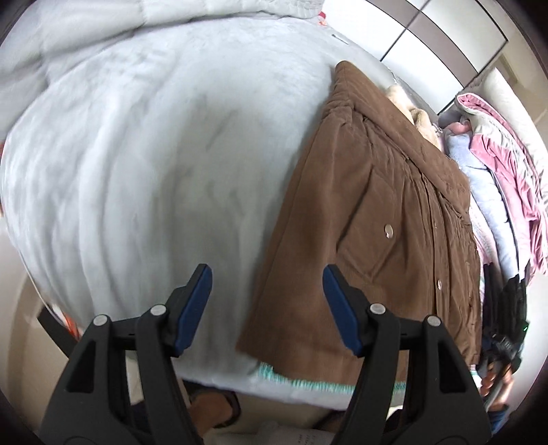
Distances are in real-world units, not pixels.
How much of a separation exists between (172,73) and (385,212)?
1.131ft

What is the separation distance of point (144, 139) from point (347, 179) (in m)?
0.224

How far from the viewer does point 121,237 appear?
0.420ft

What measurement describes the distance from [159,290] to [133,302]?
0.91 inches

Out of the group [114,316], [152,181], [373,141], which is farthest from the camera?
[373,141]

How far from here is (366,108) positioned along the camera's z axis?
31.8cm

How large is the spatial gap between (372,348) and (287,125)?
259 mm

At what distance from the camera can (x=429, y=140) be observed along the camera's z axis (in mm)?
459

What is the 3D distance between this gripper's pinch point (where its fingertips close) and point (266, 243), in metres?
0.047

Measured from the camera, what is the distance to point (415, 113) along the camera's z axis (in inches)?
19.40

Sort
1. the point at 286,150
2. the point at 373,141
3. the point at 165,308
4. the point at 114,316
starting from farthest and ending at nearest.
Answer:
the point at 373,141 → the point at 286,150 → the point at 114,316 → the point at 165,308

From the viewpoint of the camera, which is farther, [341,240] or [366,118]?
[366,118]

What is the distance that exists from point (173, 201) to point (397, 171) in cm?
33.0

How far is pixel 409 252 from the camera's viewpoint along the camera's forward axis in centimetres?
22.8

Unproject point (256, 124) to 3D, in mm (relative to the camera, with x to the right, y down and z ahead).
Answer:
(-12, -110, 231)

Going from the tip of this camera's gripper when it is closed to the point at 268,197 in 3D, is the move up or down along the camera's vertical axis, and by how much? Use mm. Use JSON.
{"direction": "up", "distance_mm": 53}

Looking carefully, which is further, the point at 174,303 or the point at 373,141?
the point at 373,141

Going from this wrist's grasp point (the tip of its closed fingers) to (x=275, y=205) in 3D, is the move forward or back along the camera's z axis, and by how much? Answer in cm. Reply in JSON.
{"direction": "forward", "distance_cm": 6.3}

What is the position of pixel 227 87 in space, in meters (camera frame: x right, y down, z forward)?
(-0.053, -0.174, 0.240)

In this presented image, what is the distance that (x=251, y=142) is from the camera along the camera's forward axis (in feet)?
0.708

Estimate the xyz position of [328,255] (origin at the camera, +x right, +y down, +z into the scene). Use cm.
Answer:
(5.3, 3.3, 17.2)

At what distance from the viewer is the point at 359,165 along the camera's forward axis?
0.834 ft

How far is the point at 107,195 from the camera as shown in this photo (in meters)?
0.132

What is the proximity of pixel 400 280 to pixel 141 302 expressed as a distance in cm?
25.9

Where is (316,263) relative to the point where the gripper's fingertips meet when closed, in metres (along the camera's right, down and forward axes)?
(0.040, 0.003, 0.033)

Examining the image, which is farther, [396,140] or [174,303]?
[396,140]

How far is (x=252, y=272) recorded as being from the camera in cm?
16.2
